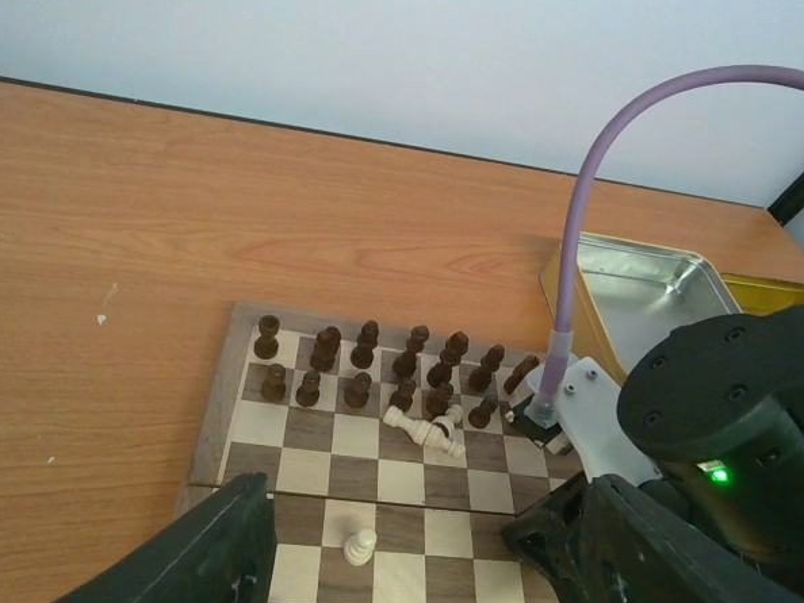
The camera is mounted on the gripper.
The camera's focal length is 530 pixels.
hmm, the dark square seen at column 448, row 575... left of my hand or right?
Relative to my fingers, the dark square seen at column 448, row 575 is on my right.

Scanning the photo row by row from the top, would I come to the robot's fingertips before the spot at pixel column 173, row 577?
Yes.

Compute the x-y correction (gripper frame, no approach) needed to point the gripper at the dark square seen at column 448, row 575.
To line the gripper up with the dark square seen at column 448, row 575 in its own frame, it should move 1.3 cm to the right and 19.6 cm down.

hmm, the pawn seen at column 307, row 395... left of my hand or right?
Relative to my fingers, the pawn seen at column 307, row 395 is on my left.

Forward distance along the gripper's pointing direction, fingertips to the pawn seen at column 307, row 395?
The pawn seen at column 307, row 395 lies ahead of the gripper tips, along the gripper axis, by 22.0 cm.

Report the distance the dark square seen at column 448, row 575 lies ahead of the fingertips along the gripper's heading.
The gripper's remaining advance to be level with the dark square seen at column 448, row 575 is 14.5 cm.

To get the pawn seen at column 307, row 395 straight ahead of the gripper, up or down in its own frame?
In the gripper's own frame, pointing straight at the pawn seen at column 307, row 395 requires the gripper to move down.

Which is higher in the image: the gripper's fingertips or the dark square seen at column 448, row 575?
In the image, the gripper's fingertips appear higher than the dark square seen at column 448, row 575.

